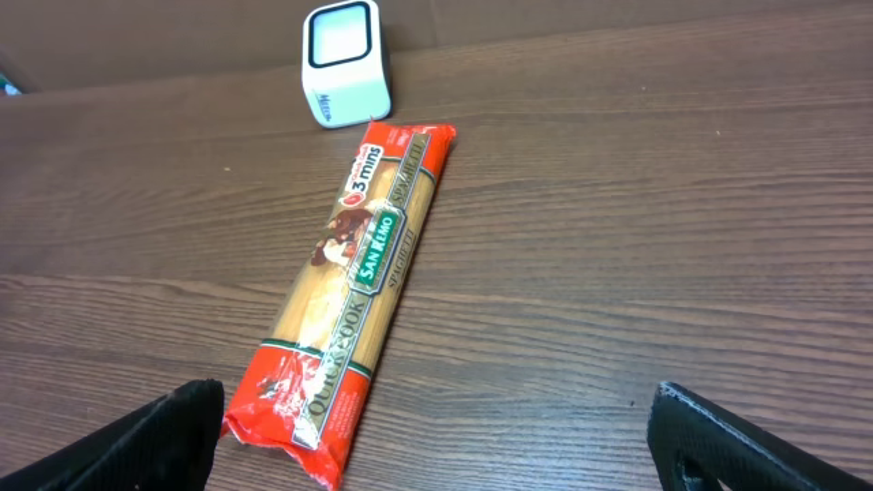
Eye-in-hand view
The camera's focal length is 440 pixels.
How far ahead of the fingertips, along the gripper's axis, is the long packet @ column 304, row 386 (mm)? Tell me briefly. Answer: Approx. 137 mm.
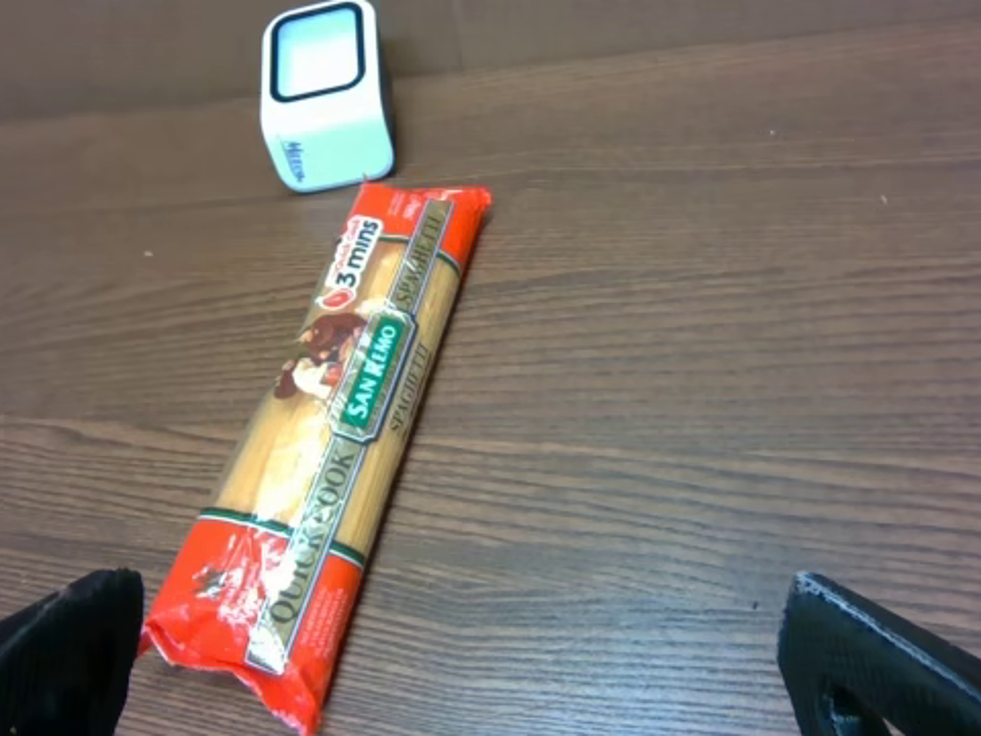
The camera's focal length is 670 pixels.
How far ahead of the fingertips, along the gripper's axis, is the long packet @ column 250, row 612 (mm)? Tell me briefly. Answer: Approx. 126 mm.
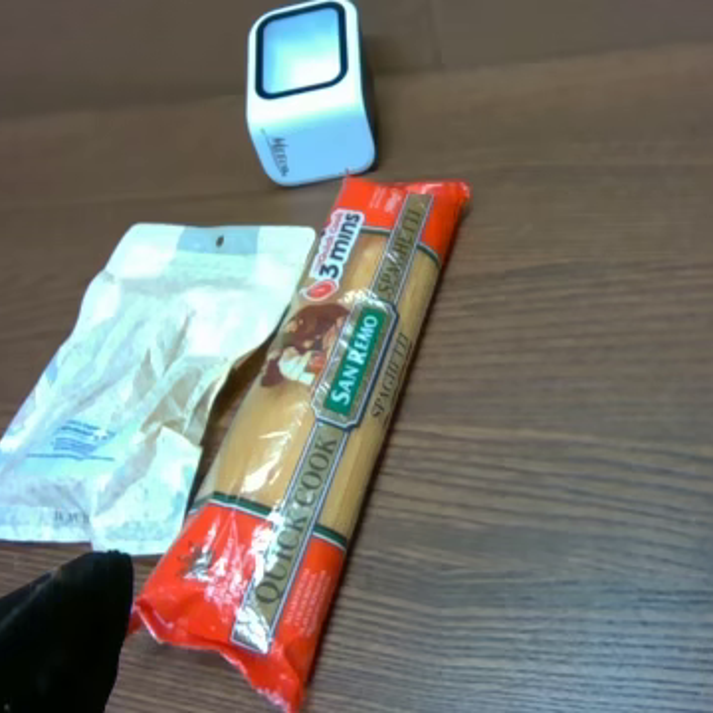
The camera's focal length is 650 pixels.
How far ahead of the fingertips, along the gripper's axis, is the long packet @ column 240, row 585 (mm)? Tell me briefly. Answer: Approx. 128 mm.
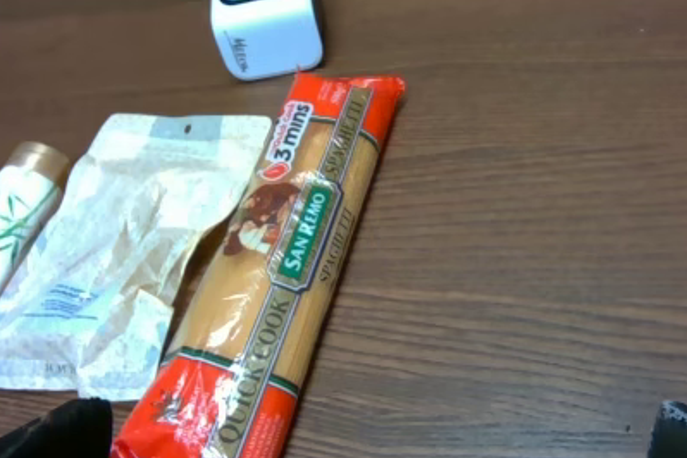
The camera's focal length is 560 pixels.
How far ahead of the fingertips, along the gripper's axis, is the long packet @ column 205, row 427 (mm)? Tell me briefly. Answer: Approx. 128 mm.
